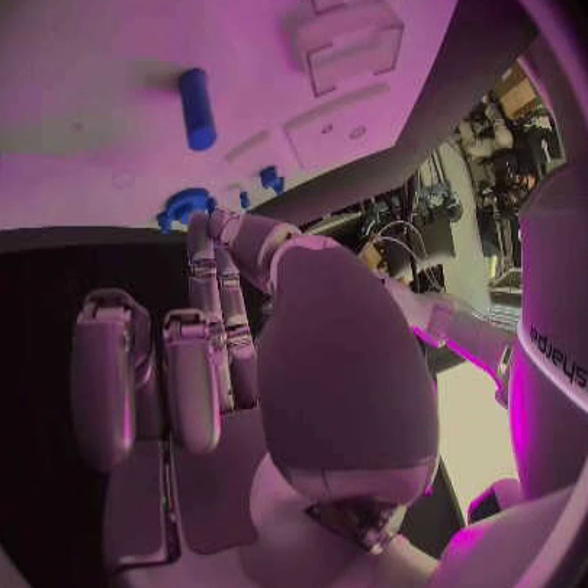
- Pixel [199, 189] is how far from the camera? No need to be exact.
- 0.21 metres.
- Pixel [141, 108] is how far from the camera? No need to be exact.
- 0.08 metres.
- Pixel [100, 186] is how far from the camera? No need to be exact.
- 0.11 metres.
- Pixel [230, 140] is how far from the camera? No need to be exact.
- 0.16 metres.
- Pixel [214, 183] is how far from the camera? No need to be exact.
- 0.22 metres.
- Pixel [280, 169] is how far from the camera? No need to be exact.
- 0.25 metres.
